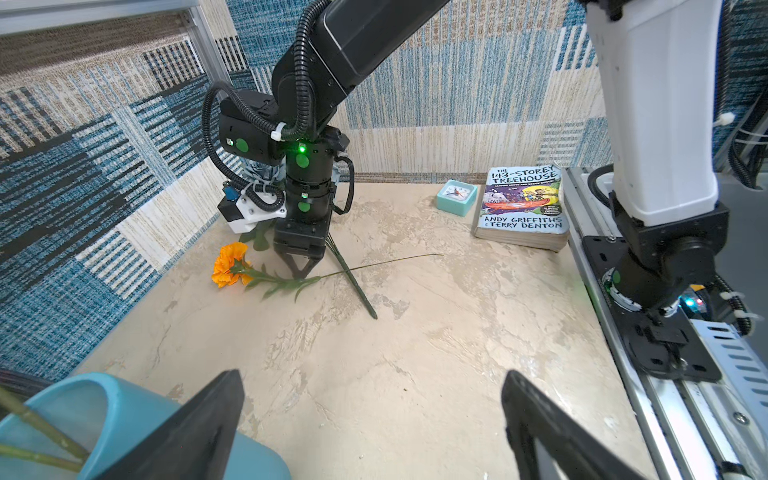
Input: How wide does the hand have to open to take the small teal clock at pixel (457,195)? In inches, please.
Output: Roughly 3 inches.
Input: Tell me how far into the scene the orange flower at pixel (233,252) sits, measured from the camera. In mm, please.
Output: Approximately 484 millimeters.
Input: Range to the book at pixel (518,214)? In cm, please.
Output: The book at pixel (518,214) sits about 46 centimeters away.
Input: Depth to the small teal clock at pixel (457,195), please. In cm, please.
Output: 52 centimeters or so.
